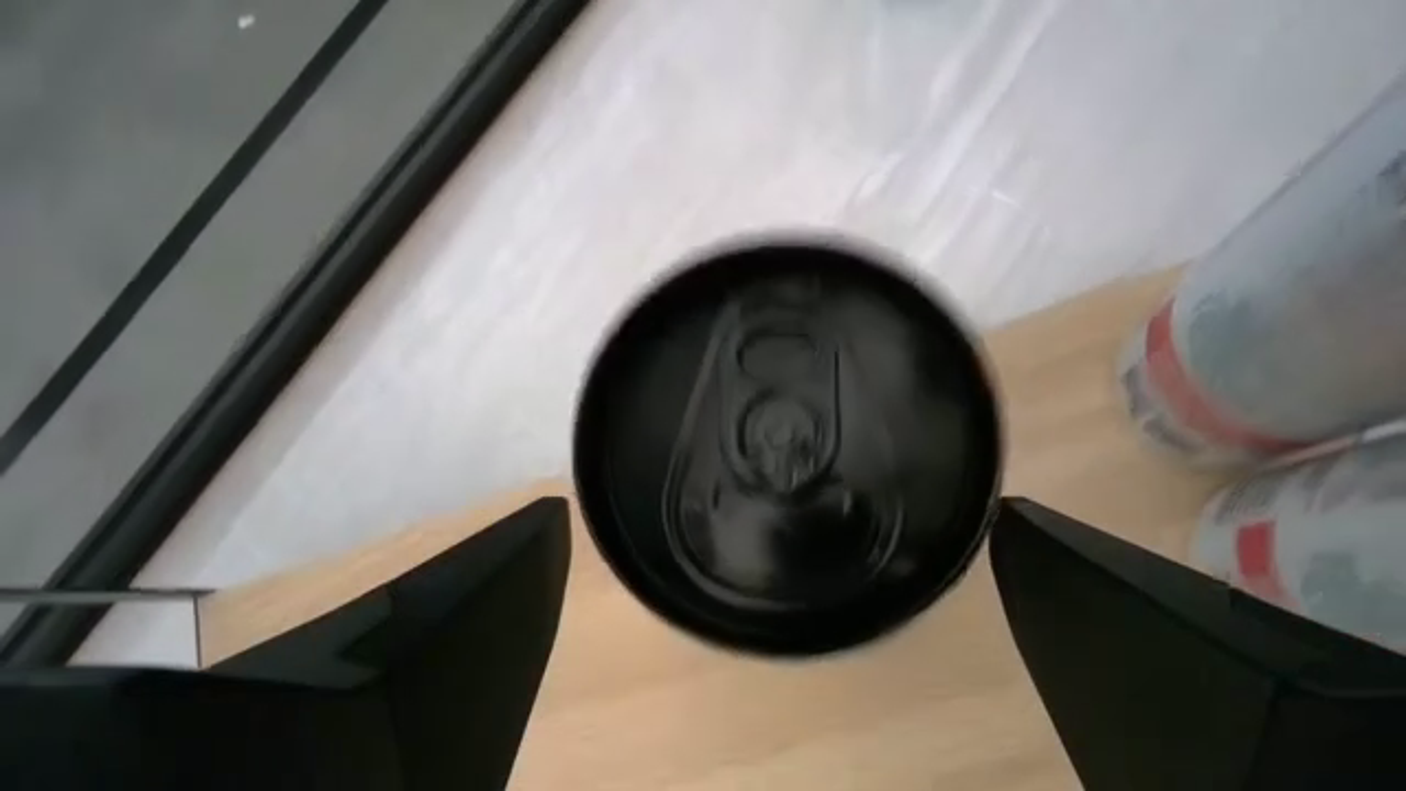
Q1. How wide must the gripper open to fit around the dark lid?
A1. In reality, the dark lid is 53 mm wide.

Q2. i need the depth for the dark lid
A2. Along the camera's viewing axis, the dark lid is 90 mm out.

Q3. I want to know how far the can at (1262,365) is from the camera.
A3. The depth of the can at (1262,365) is 158 mm.

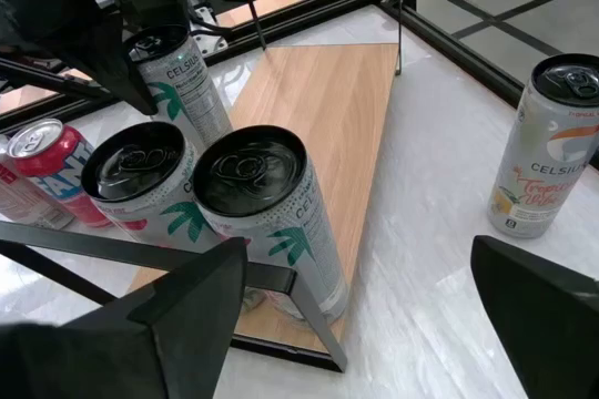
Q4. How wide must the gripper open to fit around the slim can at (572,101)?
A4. In reality, the slim can at (572,101) is 57 mm wide.

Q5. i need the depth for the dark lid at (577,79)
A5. Along the camera's viewing axis, the dark lid at (577,79) is 232 mm out.

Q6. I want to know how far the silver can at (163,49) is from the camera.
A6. The depth of the silver can at (163,49) is 238 mm.

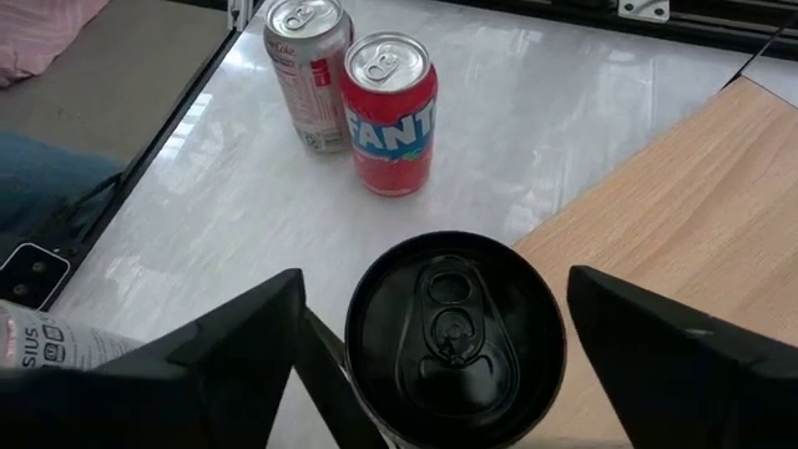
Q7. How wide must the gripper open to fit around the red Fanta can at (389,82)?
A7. In reality, the red Fanta can at (389,82) is 59 mm wide.

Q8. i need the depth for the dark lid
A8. Along the camera's viewing axis, the dark lid is 102 mm out.

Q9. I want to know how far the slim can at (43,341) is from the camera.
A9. The depth of the slim can at (43,341) is 165 mm.

